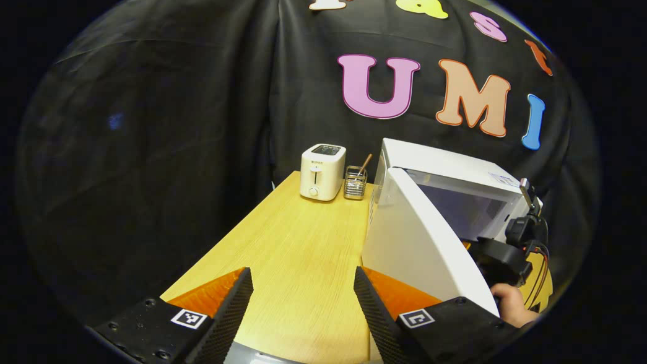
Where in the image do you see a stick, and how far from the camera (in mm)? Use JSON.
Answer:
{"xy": [366, 162], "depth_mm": 745}

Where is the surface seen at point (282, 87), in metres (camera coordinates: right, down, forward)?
(-0.170, -0.473, 0.766)

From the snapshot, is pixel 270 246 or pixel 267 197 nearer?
pixel 270 246

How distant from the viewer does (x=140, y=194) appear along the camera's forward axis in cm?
31.6

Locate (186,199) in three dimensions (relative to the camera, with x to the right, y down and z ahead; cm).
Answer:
(-39.1, 5.7, 46.9)

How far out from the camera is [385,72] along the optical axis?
2.102 feet

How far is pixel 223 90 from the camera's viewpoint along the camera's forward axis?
0.512 metres

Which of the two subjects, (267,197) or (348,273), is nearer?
(348,273)

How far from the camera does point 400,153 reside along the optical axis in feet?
1.385

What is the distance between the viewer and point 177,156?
1.367 ft

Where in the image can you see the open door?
(422, 236)

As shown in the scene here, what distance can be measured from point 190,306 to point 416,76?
0.863 meters

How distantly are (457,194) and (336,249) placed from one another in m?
0.307

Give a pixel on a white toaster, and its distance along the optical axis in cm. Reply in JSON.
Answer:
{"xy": [322, 171], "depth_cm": 61.7}

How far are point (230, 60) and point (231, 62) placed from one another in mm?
10

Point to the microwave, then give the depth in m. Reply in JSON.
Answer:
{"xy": [453, 168], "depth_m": 0.357}

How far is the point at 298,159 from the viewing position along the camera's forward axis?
0.905m

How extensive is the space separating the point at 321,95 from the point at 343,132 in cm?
20.7

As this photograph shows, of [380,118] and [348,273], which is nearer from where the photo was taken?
[348,273]

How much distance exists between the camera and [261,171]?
35.98 inches

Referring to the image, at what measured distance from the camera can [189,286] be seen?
27.3cm
